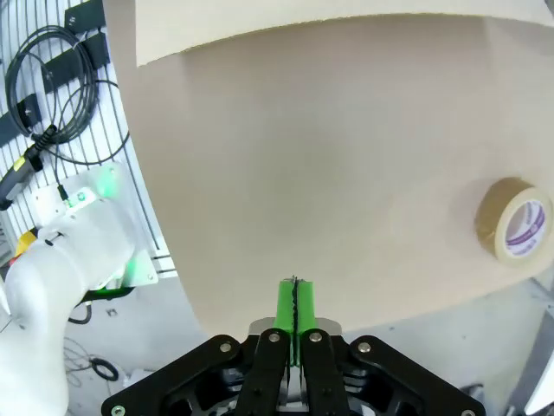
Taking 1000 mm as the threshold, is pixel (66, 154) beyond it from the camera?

No

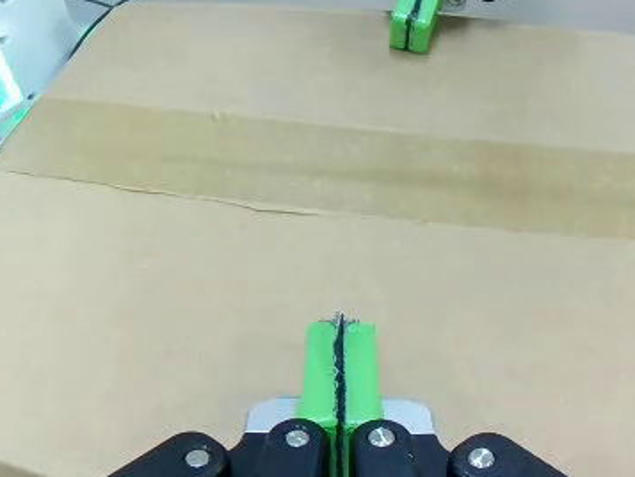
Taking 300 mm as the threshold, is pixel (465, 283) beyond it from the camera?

No

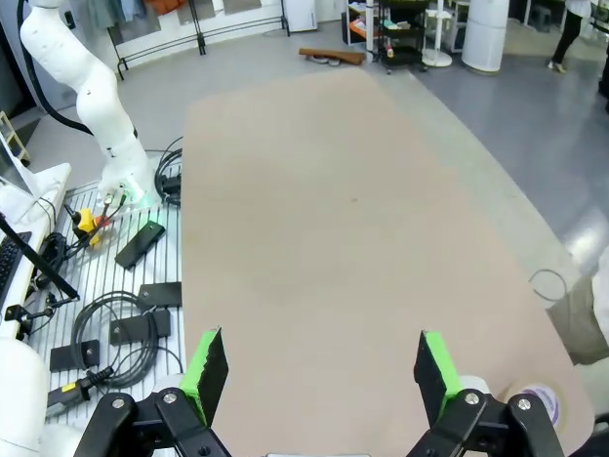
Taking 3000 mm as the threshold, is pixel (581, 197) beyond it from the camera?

No

